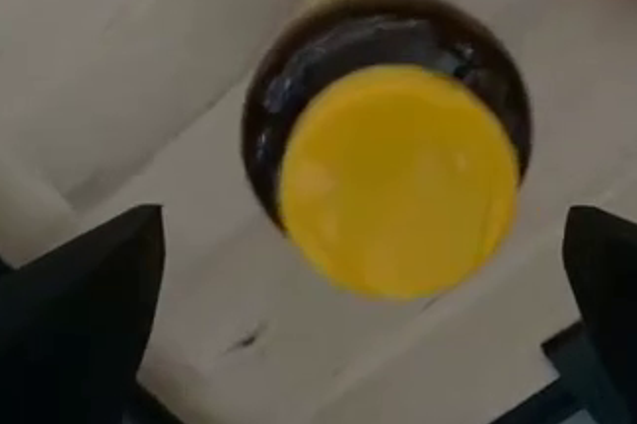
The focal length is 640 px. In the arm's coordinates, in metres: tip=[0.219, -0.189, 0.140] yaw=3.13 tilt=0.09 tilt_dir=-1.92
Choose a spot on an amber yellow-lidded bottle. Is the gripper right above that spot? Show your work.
Amber yellow-lidded bottle: at (395, 168)
Spot straight below the gripper: (366, 204)
Error right in the picture ≈ 0.005 m
Error up in the picture ≈ 0.007 m
Picture right, in the arm's axes = (cos(yaw), sin(yaw)) = (cos(3.13), sin(3.13)) = (-1.000, 0.012)
Picture up, in the arm's axes = (-sin(yaw), cos(yaw)) = (-0.012, -1.000)
Move = error right * picture right + error up * picture up = 0.005 * (-1.000, 0.012) + 0.007 * (-0.012, -1.000) = (-0.005, -0.007) m
Goal = tip + move = (0.219, -0.189) + (-0.005, -0.007) = (0.214, -0.196) m
Length of the move = sqrt((-0.005)^2 + (-0.007)^2) = 0.009 m
Lined up (within 0.02 m)? 0.009 < 0.02, so yes
